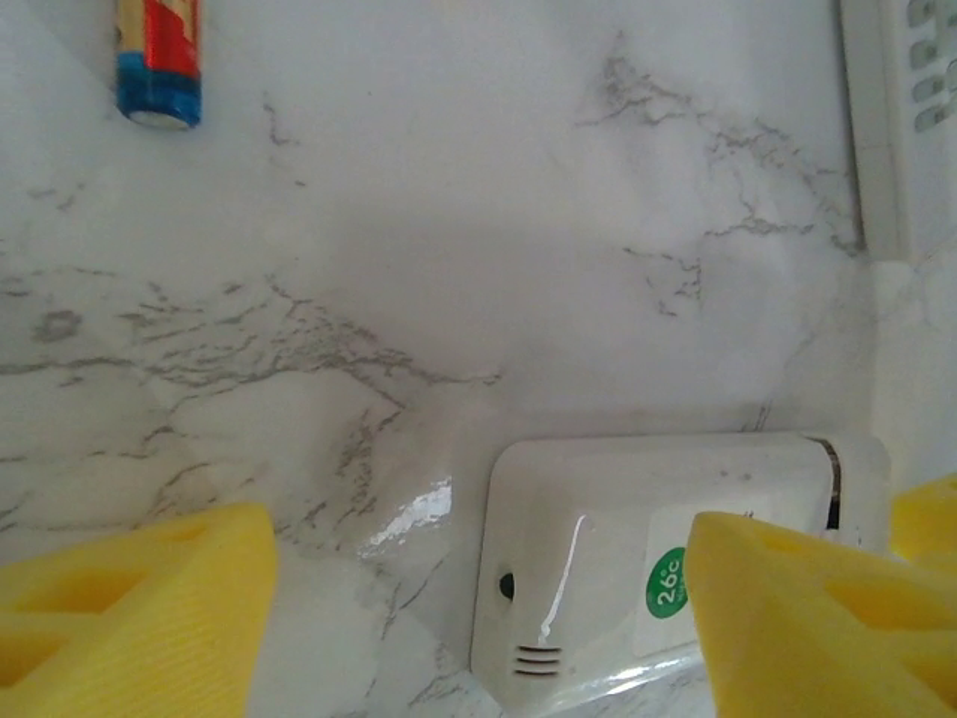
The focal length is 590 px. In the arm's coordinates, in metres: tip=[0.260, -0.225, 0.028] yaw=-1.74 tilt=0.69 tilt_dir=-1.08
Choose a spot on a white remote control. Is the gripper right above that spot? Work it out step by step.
White remote control: at (899, 41)
Where the gripper would land: (428, 502)
Gap right in the image ~ 0.126 m
Gap up in the image ~ 0.105 m
Image right, in the arm's axes = (cos(yaw), sin(yaw)) = (cos(-1.74), sin(-1.74)) = (-0.168, -0.986)
Image up, in the arm's axes = (-sin(yaw), cos(yaw)) = (0.986, -0.168)
Move = gap right * image right + gap up * image up = 0.126 * (-0.168, -0.986) + 0.105 * (0.986, -0.168) = (0.082, -0.142) m
Goal = tip + move = (0.260, -0.225) + (0.082, -0.142) = (0.342, -0.367) m
Distance to move = sqrt(0.082**2 + (-0.142)**2) = 0.164 m
Lined up (within 0.02 m)? 0.164 >= 0.02, so no
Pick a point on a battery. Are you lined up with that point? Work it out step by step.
Battery: at (157, 30)
Where the gripper would land: (428, 502)
Gap right in the image ~ -0.043 m
Gap up in the image ~ 0.072 m
Image right, in the arm's axes = (cos(yaw), sin(yaw)) = (cos(-1.74), sin(-1.74)) = (-0.168, -0.986)
Image up, in the arm's axes = (-sin(yaw), cos(yaw)) = (0.986, -0.168)
Move = gap right * image right + gap up * image up = -0.043 * (-0.168, -0.986) + 0.072 * (0.986, -0.168) = (0.078, 0.030) m
Goal = tip + move = (0.260, -0.225) + (0.078, 0.030) = (0.338, -0.195) m
Distance to move = sqrt(0.078**2 + 0.030**2) = 0.084 m
Lined up (within 0.02 m)? 0.084 >= 0.02, so no
